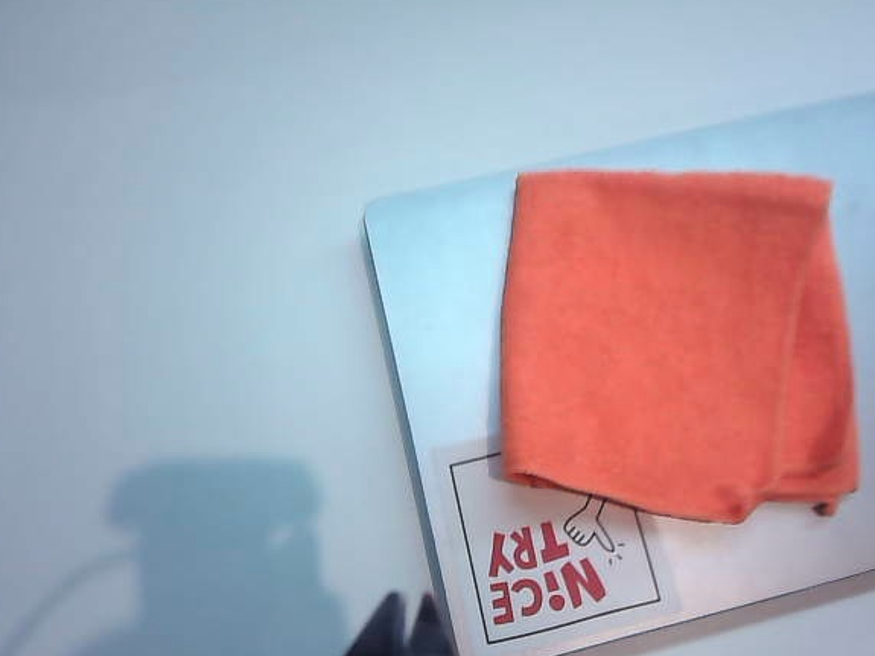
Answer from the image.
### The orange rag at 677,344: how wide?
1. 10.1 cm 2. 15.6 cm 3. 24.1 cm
2.

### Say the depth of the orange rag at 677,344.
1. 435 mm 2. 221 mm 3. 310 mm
3.

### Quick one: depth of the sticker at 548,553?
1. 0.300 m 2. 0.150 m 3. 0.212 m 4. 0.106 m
1.

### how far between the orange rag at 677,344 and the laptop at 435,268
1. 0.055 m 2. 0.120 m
2.

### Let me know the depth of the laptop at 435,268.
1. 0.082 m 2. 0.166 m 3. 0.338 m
3.

